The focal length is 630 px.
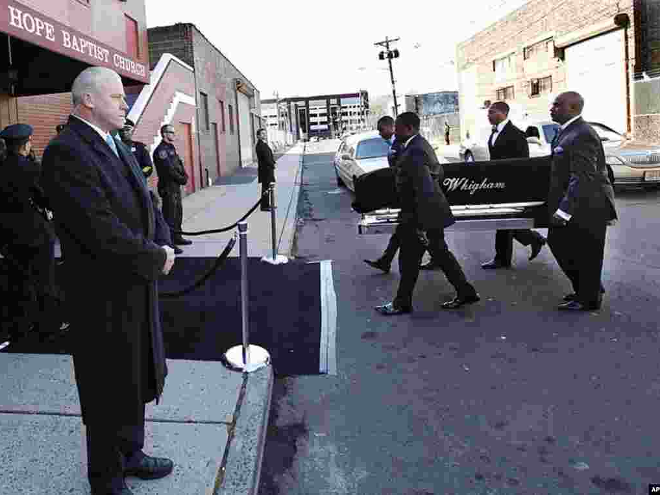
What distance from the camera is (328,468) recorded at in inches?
135

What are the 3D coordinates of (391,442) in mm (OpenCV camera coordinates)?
(363, 1146, 3686)

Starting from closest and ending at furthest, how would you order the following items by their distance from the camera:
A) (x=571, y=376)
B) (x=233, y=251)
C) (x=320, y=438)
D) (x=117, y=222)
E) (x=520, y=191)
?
(x=117, y=222)
(x=320, y=438)
(x=571, y=376)
(x=520, y=191)
(x=233, y=251)

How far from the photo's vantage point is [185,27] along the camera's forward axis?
70.6ft

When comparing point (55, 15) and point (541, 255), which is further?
point (55, 15)

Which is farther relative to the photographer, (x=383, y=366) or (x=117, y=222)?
(x=383, y=366)

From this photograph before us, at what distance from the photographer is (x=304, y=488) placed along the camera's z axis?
10.7ft

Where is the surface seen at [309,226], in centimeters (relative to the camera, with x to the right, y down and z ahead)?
(-41, -43, 1270)

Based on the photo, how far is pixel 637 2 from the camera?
2147cm

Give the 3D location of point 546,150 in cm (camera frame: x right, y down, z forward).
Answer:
(533, -240, 1546)

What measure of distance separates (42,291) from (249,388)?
234 cm

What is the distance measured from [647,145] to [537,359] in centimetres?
1122

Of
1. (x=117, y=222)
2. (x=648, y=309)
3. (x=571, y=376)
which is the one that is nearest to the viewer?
(x=117, y=222)

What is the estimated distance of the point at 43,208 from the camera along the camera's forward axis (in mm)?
5292

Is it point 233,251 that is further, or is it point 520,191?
point 233,251

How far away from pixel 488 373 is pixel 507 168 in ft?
10.7

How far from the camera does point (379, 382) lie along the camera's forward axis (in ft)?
15.0

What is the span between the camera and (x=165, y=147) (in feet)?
32.2

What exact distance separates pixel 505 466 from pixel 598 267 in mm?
3081

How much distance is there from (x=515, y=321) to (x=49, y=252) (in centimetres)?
421

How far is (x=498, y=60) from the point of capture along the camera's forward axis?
3654 centimetres

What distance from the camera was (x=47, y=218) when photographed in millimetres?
5467

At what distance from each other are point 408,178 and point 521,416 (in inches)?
104
